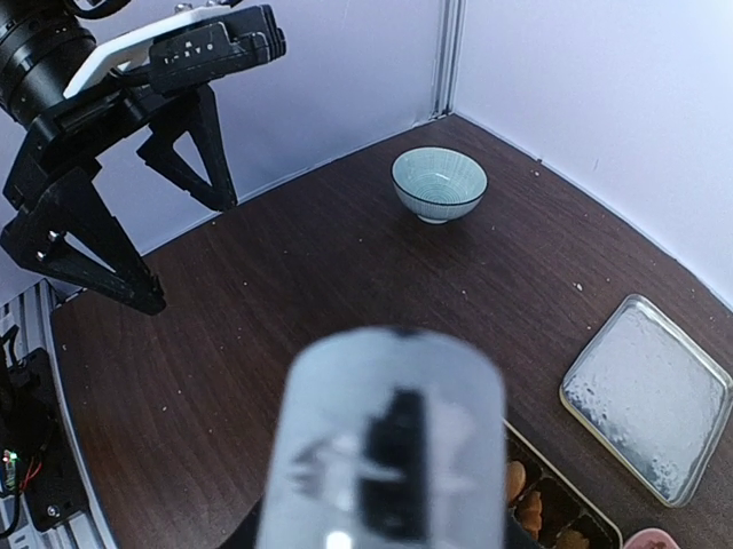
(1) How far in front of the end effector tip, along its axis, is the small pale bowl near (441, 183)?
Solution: around 0.419 m
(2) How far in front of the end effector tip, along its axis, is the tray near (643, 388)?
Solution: around 0.182 m
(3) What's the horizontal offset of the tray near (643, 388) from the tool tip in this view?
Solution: 0.274 m to the right
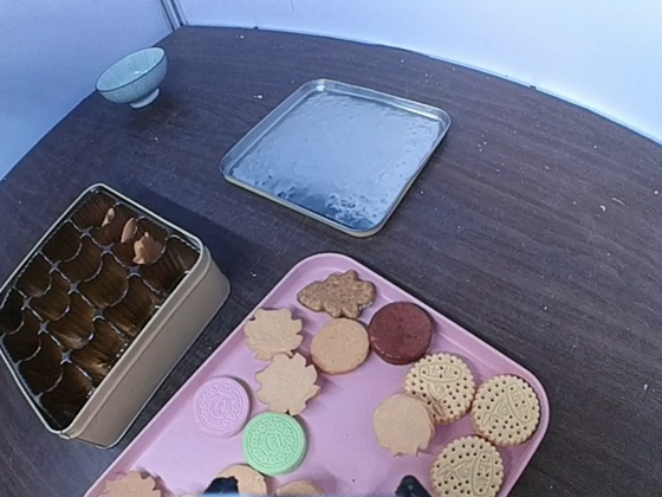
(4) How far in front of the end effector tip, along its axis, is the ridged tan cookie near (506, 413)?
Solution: around 0.113 m
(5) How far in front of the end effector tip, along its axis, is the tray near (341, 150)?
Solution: around 0.342 m
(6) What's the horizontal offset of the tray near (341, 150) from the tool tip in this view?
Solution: 0.029 m to the right
